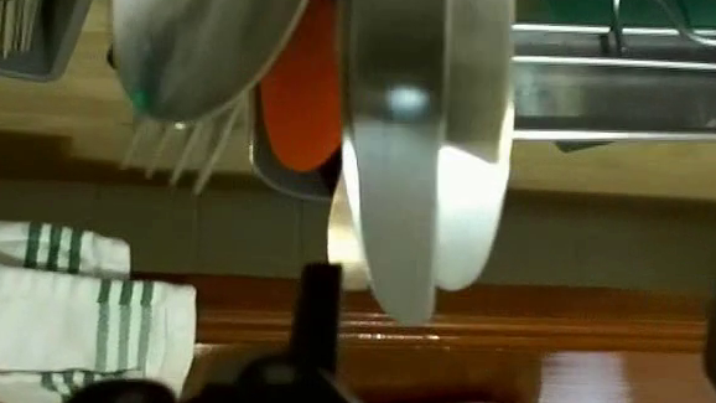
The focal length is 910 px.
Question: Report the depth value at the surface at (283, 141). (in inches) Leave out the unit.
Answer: 10.4

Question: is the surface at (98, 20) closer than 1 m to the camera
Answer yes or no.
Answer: Yes.

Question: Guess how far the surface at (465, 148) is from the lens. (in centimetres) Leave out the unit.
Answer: 20.3

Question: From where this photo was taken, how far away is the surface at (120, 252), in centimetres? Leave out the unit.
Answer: 47.9

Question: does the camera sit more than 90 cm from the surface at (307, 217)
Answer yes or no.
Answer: No.

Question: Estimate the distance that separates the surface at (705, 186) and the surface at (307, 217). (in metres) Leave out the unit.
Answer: 0.299

